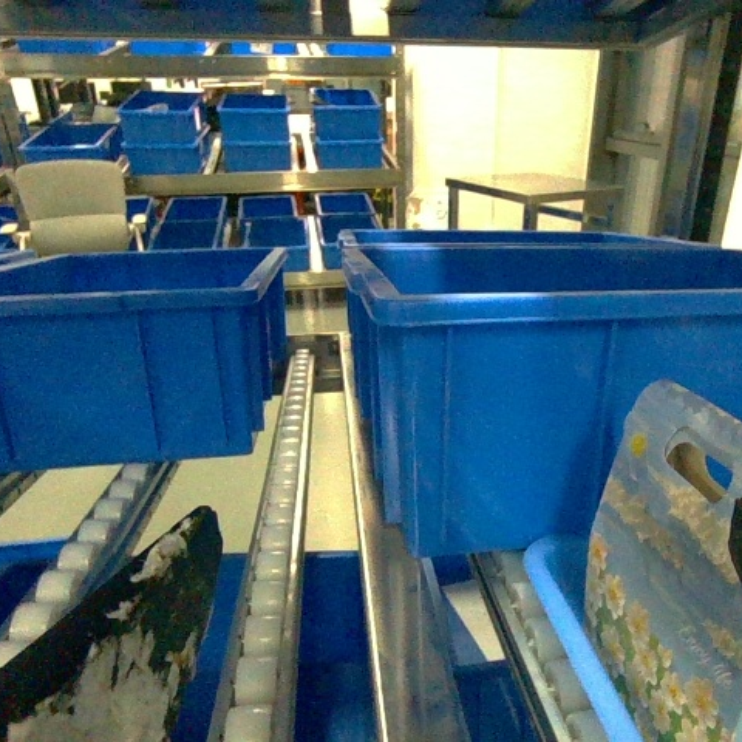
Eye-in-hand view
The axial distance from the jaws to the handle cutout is 140 millimetres.
The left-right offset of the handle cutout with respect to the end effector is 111 millimetres right.
